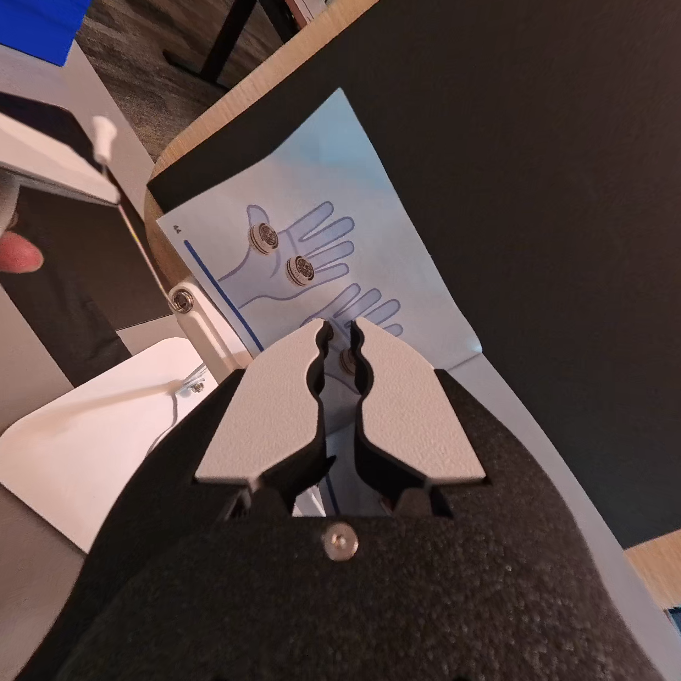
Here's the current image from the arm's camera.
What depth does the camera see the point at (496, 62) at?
119 mm
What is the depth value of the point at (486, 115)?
122 mm
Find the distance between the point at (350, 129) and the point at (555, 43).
88 mm
